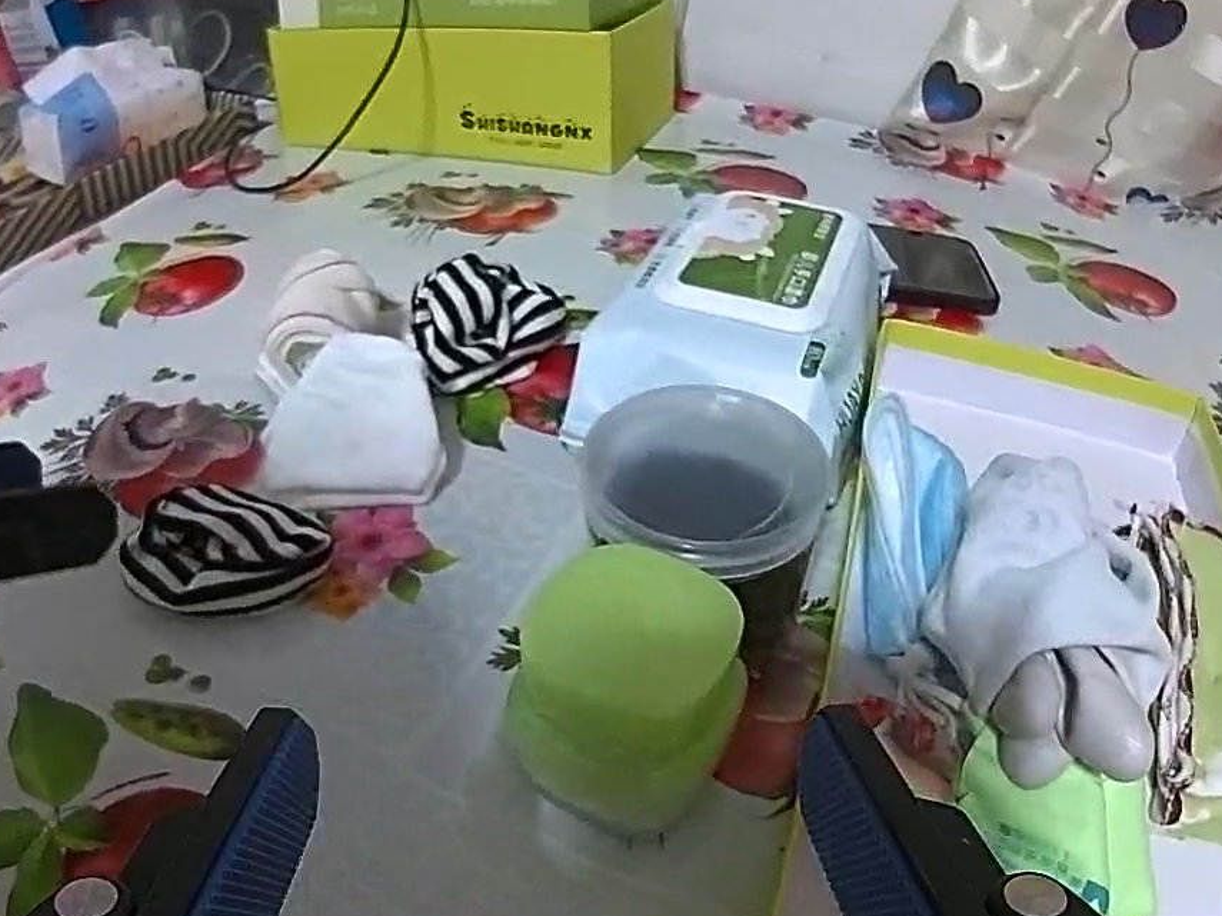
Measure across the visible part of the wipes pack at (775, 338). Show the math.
Actual size ≈ 9.8 cm
Edge pixels: (604, 311), (869, 354)
Size in pixels = √((869 − 604)² + (354 − 311)²) = 268 px
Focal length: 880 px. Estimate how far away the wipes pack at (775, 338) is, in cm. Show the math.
Distance = focal length × actual size ÷ size in pixels = 880 × 9.8 ÷ 268 = 32.2 cm
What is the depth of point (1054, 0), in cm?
44.8
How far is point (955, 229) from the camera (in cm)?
48.9
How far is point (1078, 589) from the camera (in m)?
0.180
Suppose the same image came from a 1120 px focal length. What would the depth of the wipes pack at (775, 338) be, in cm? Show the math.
Distance = focal length × actual size ÷ size in pixels = 1120 × 9.8 ÷ 268 = 41.0 cm
